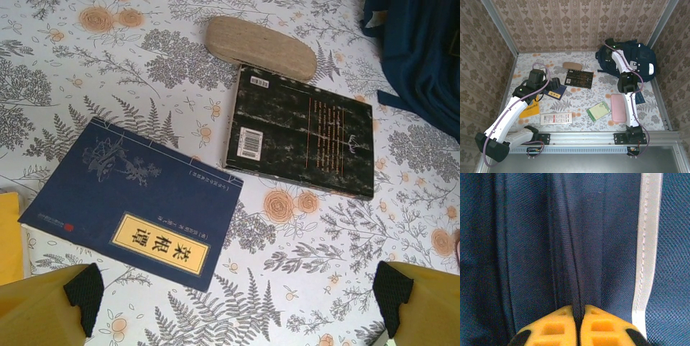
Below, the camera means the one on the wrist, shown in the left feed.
Operator: Is the barcode seen at <251, 137> small enough across to fit a 1.4 centimetres opening?
[A] No [B] Yes
Robot: [A]
Operator: I want to know how far the blue book seen at <108, 180> is from the camera.
[A] 28.5 centimetres [B] 17.1 centimetres
Robot: [A]
